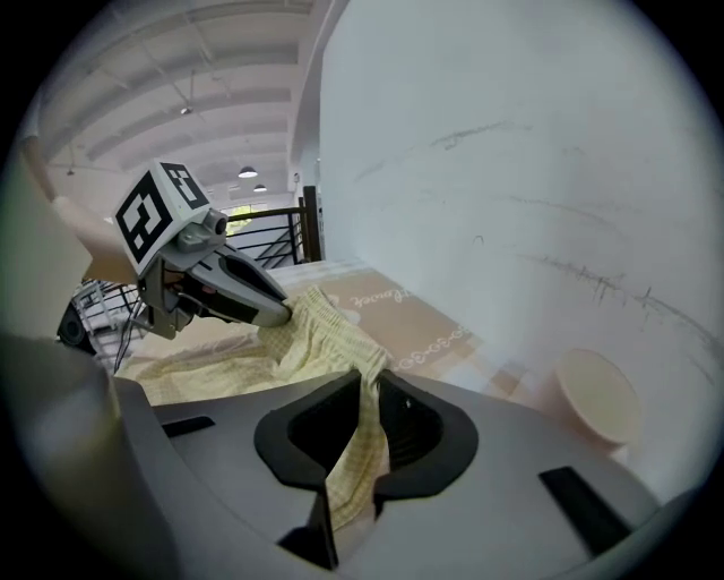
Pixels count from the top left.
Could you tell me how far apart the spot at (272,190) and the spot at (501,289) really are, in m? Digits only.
6.377
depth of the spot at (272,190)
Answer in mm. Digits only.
4663
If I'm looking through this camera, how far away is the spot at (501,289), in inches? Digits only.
7.4
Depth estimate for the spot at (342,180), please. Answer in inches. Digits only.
24.8
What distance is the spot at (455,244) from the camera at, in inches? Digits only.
9.6
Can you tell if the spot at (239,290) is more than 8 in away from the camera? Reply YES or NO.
NO.
